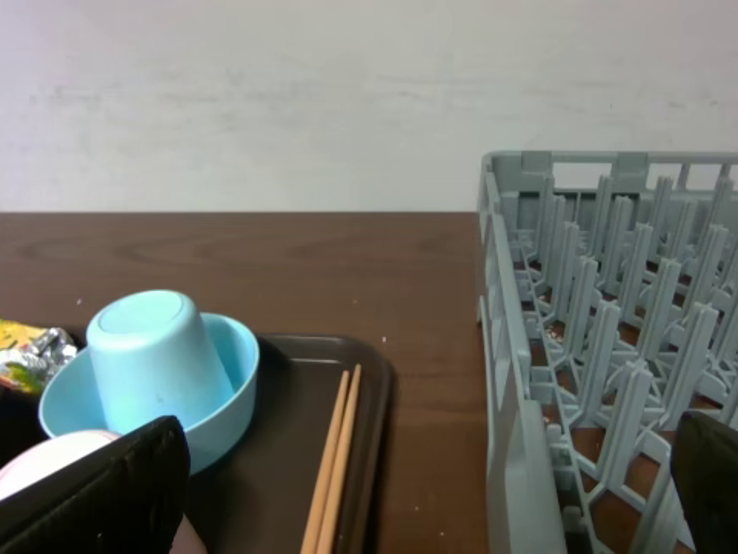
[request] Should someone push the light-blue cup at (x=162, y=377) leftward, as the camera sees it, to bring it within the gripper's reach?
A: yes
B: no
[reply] B
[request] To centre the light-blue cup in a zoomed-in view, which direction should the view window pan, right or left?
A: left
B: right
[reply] A
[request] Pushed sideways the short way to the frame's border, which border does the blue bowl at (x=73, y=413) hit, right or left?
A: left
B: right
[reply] A
